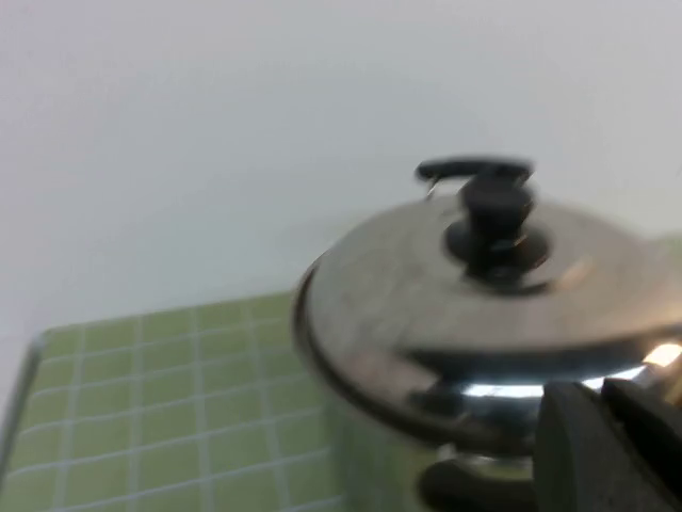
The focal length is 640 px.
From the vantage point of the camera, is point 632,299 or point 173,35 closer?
point 632,299

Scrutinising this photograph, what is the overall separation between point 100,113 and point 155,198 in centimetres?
8.1

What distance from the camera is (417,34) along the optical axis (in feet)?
1.654

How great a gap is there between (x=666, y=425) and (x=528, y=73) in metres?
0.498

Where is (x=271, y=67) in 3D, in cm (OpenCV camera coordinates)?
(-5.0, -15.1, 49.6)

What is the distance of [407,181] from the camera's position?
1.895ft

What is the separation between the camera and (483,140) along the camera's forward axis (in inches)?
22.41

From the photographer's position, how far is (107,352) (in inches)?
23.49

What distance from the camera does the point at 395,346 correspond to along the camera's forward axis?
319 millimetres

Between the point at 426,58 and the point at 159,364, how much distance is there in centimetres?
34.7

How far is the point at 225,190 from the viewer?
547 mm

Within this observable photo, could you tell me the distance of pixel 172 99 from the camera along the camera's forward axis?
49.5 cm

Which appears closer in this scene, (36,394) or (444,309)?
(444,309)

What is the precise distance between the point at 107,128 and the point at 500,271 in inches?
12.82

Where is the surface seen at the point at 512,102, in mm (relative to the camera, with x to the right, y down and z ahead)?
(150, -139, 554)

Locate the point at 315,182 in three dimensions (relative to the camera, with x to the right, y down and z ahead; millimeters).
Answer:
(-18, -72, 560)

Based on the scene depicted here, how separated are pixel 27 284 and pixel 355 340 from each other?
14.18 inches

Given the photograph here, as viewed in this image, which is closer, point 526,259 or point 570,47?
point 526,259

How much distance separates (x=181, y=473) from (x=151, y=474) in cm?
2.2

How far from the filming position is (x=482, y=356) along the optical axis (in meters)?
0.300

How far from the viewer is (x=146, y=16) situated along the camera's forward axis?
46.0 centimetres
